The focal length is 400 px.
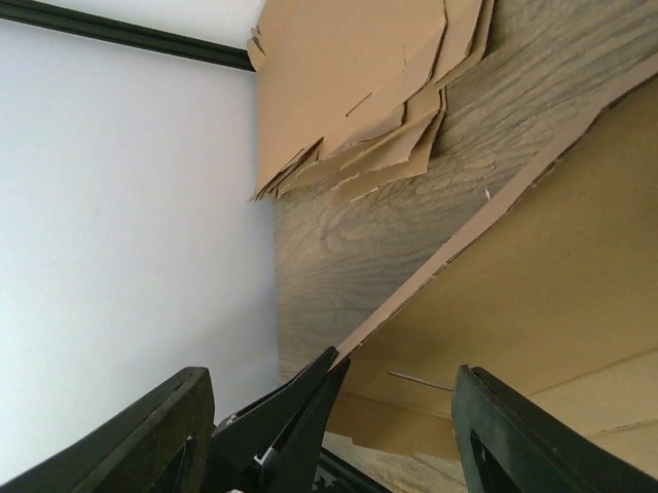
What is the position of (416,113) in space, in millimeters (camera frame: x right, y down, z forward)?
(82, -121, 364)

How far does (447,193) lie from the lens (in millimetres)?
336

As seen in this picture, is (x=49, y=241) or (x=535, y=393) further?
(x=49, y=241)

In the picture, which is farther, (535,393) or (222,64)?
(222,64)

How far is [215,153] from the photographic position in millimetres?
812

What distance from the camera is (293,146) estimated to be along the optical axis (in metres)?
0.64

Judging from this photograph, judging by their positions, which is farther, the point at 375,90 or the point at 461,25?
the point at 375,90

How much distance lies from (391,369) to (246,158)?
2.251ft

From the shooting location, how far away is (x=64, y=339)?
0.64m

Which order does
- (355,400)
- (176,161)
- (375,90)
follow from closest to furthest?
(355,400) < (375,90) < (176,161)

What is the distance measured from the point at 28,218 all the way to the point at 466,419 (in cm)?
76.5

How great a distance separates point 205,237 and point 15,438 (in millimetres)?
420

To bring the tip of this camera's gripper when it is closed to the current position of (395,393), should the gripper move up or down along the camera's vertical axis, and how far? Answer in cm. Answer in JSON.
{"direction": "down", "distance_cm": 6.1}

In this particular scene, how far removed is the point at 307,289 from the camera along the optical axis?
602mm

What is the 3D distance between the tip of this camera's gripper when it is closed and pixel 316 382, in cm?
11.5

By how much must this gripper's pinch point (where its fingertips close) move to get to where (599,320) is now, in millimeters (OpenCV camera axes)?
(129, 1, 95)

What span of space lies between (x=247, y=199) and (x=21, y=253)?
392mm

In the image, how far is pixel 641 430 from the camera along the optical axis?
0.669ft

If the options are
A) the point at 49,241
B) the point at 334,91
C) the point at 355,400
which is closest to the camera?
the point at 355,400

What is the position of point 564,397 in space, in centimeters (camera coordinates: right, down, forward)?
(14.4, 9.2, 24.0)

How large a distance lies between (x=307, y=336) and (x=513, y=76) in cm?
43.8

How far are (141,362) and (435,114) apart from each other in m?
0.62

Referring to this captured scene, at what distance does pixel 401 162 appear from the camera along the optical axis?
0.33 metres

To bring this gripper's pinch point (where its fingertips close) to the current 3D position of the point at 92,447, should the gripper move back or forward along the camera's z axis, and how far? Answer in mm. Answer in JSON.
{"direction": "back", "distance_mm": 36}

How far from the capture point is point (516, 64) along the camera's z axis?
27.6 centimetres

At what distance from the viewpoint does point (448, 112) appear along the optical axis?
33.6cm

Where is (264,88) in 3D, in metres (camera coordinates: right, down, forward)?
(-0.124, -0.314, 0.796)
